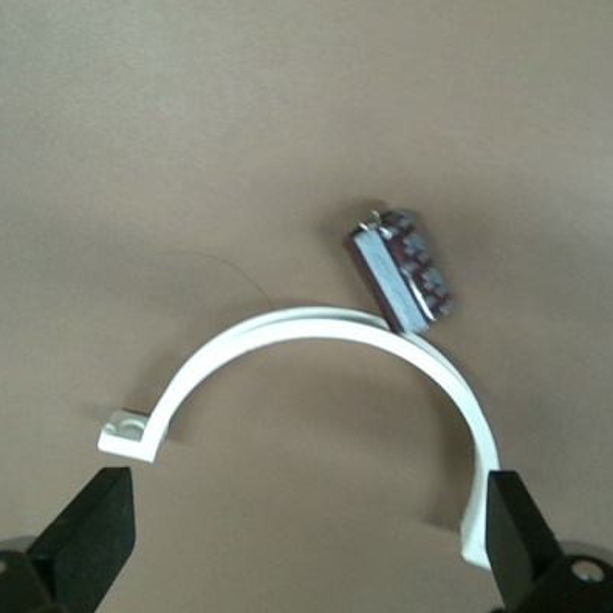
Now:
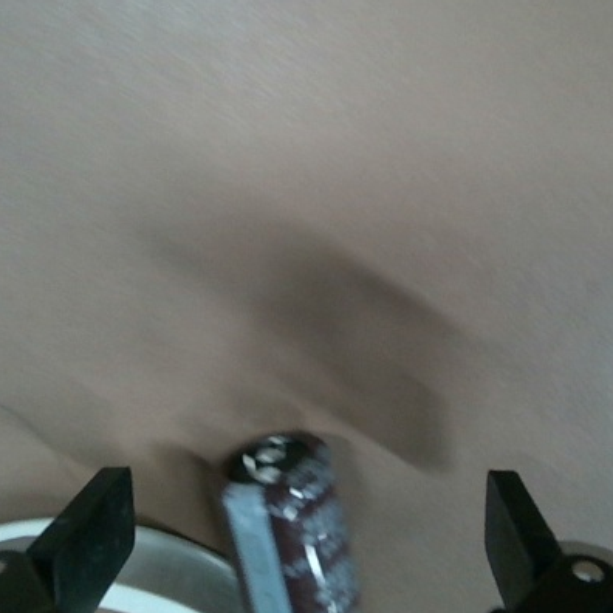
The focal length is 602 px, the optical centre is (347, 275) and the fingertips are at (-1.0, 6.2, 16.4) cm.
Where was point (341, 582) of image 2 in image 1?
[436, 279]
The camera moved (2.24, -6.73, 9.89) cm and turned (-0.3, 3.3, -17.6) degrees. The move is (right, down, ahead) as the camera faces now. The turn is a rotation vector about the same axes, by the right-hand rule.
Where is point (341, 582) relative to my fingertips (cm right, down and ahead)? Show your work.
In image 1: (436, 279)
Lens distortion: small
Without the rotation = (436, 279) rotated by (0.3, -3.3, 17.6) degrees = (397, 297)
Disparity in y = 297 − 582 = -285 px
Pixels from centre = 297 − 275 = 22 px
Depth = (focal length × move down − pixels from centre × move ahead) ÷ disparity = (602 × (-6.73) − 22 × 9.89) ÷ (-285) = (-4051.46 − 217.58) ÷ (-285) = -4269.04 ÷ (-285) = 15.0 cm
Right of the camera = (x − centre x) × depth ÷ focal length = (341 − 347) × 15.0 ÷ 602 = -0.1 cm
Down from the camera = (y − centre y) × depth ÷ focal length = (582 − 275) × 15.0 ÷ 602 = 7.6 cm
From the fingertips = (right, down, depth) − fingertips = (-0.1, 7.6, 15.0) − (-1.0, 6.2, 16.4) = (0.9, 1.4, -1.4) cm
Is that point where the fingertips would close? maybe
